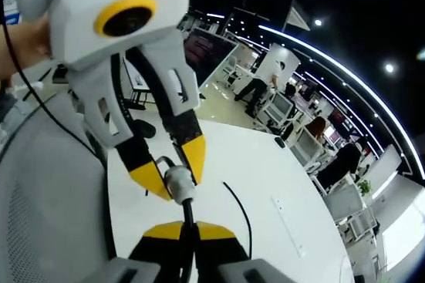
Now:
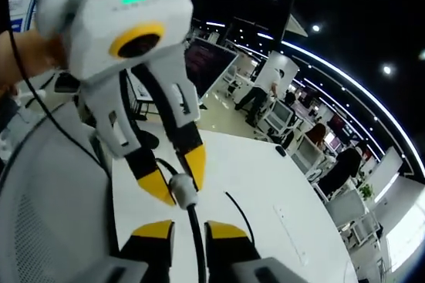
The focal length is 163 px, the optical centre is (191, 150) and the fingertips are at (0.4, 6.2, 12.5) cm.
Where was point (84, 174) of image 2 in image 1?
[79, 165]
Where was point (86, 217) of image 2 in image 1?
[81, 211]
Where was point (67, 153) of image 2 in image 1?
[61, 144]
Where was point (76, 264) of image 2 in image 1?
[71, 260]
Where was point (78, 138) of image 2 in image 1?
[72, 128]
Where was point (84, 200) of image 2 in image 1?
[79, 193]
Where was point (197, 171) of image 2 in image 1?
[196, 163]
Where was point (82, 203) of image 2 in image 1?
[77, 196]
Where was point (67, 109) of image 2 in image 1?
[60, 100]
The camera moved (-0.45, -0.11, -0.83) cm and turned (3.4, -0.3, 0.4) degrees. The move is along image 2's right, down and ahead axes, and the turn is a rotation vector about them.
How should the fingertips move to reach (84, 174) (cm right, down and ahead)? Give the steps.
Match in image 1: (79, 165)
Lens distortion: too large to triangulate
Estimated depth ~ 26.6 cm
Right of the camera ~ -20.9 cm
Down from the camera ~ 4.7 cm
From the fingertips = (right, down, depth) - fingertips = (-20.9, 4.7, 26.6) - (0.4, 6.2, 12.5) = (-21.3, -1.5, 14.1) cm
Would closing now pinch that exact spot? no
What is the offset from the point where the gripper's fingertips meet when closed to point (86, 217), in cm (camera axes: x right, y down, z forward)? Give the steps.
Match in image 1: (81, 211)
Lens distortion: too large to triangulate
Estimated depth ~ 24.3 cm
Right of the camera ~ -19.9 cm
Down from the camera ~ 12.8 cm
From the fingertips = (right, down, depth) - fingertips = (-19.9, 12.8, 24.3) - (0.4, 6.2, 12.5) = (-20.3, 6.6, 11.8) cm
Would closing now pinch that exact spot? no
